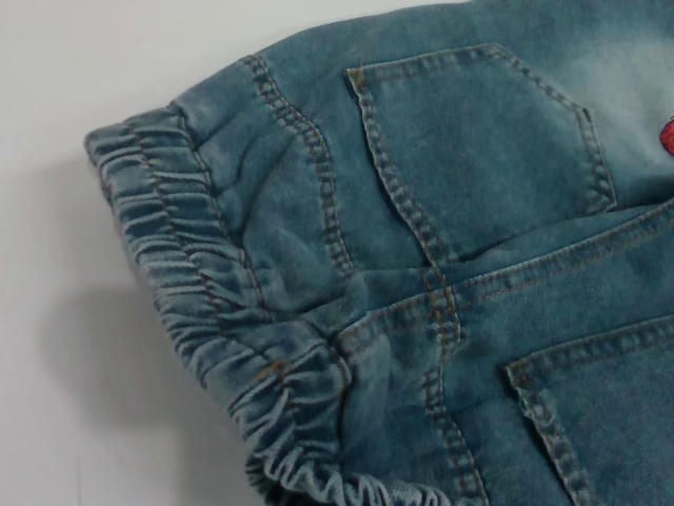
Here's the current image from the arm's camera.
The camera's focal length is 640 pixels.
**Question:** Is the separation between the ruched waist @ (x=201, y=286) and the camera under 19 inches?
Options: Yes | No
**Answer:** Yes

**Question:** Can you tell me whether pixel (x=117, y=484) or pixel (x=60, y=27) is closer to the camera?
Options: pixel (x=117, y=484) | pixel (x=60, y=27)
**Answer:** pixel (x=117, y=484)

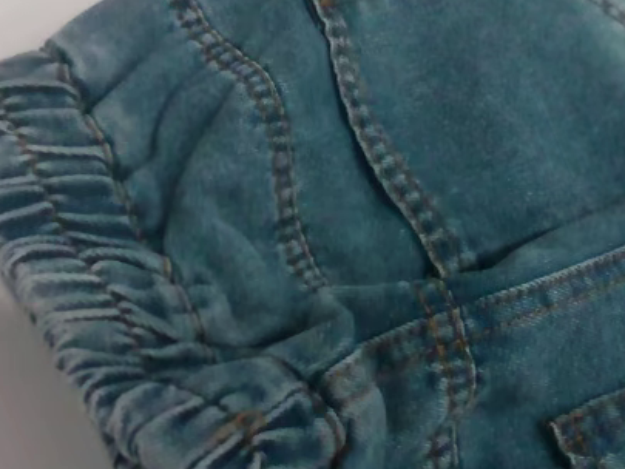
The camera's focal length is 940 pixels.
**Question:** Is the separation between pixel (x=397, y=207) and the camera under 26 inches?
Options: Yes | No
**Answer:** Yes

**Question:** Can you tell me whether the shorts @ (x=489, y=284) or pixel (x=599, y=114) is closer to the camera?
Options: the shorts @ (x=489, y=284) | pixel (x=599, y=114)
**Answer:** the shorts @ (x=489, y=284)

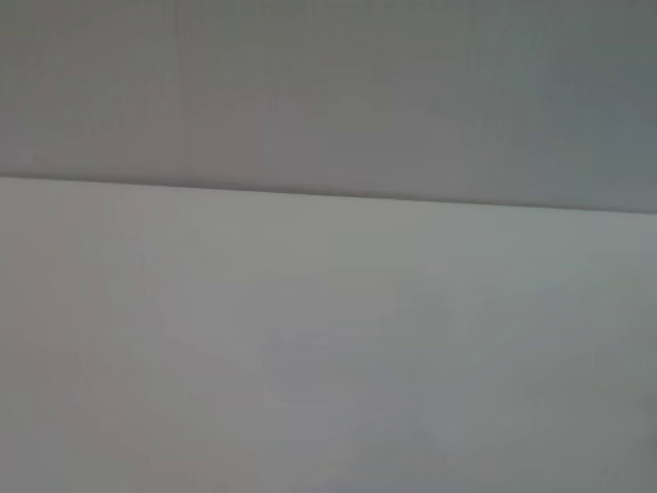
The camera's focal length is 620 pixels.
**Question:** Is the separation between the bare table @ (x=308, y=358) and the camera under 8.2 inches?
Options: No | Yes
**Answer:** No

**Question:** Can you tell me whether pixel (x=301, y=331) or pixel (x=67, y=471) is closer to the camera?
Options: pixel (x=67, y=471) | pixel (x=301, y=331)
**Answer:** pixel (x=67, y=471)

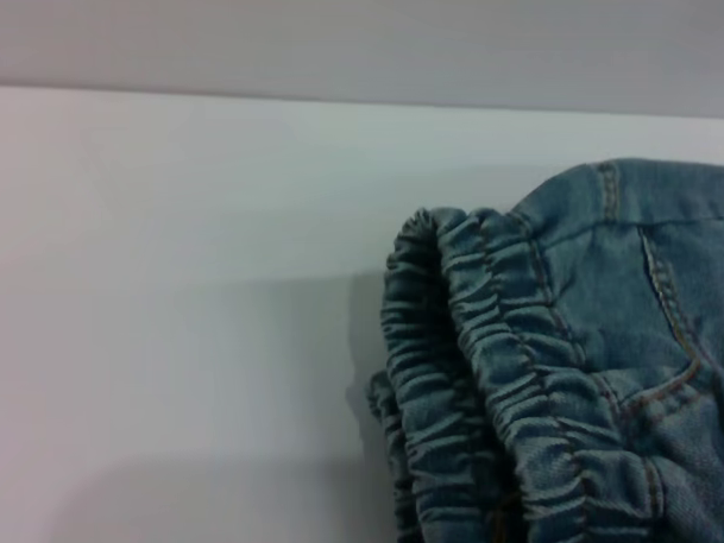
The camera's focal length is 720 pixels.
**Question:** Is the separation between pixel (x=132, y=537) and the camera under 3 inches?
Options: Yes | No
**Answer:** No

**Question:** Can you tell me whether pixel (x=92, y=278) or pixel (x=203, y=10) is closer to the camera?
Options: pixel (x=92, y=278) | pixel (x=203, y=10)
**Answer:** pixel (x=92, y=278)

